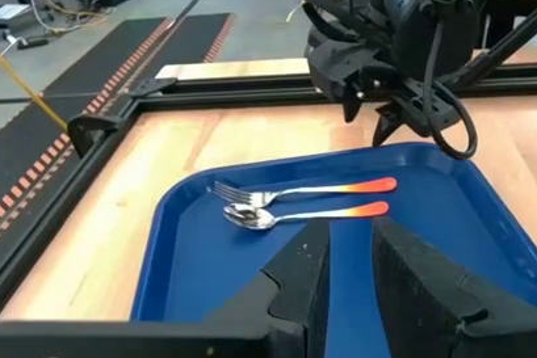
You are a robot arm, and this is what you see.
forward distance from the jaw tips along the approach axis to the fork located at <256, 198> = 33.8 cm.
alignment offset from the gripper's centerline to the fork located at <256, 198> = Left: 7.2 cm; down: 13.7 cm.
